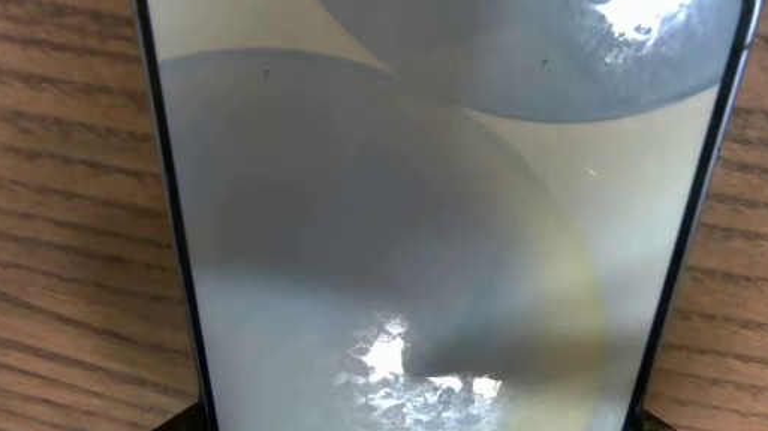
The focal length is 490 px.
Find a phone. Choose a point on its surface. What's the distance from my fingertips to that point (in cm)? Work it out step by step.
Where the fingertips would meet: at (421, 430), depth ≈ 9.5 cm
Phone: at (440, 144), depth ≈ 6.8 cm
Forward = object depth - fingertip depth = 6.8 - 9.5 = -2.7 cm
Right of the fingertips ≈ 0.3 cm
Down from the fingertips ≈ -5.0 cm
Total distance = √(forward² + right² + down²) = √((-2.7)² + 0.3² + (-5.0)²) = 5.7 cm
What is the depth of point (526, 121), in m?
0.067
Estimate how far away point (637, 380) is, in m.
0.083
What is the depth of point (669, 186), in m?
0.071
